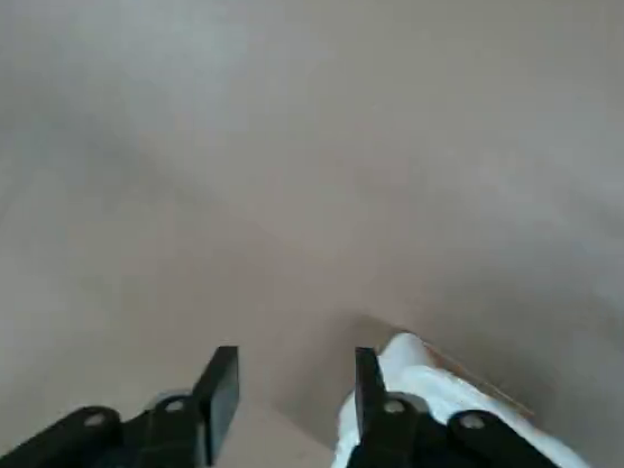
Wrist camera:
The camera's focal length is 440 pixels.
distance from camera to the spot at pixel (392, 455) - 0.081 m
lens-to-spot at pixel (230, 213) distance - 0.485 m
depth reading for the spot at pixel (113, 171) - 0.486 m
